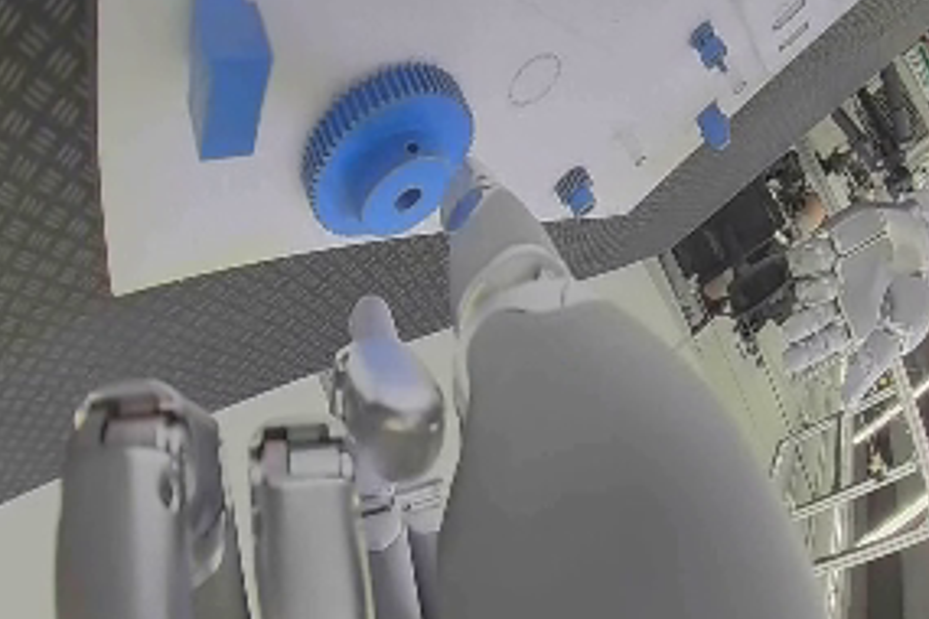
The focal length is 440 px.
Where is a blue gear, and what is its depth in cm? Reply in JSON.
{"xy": [386, 151], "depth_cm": 12.3}
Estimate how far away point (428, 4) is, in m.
0.10
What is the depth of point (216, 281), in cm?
15.7
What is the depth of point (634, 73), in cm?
19.1
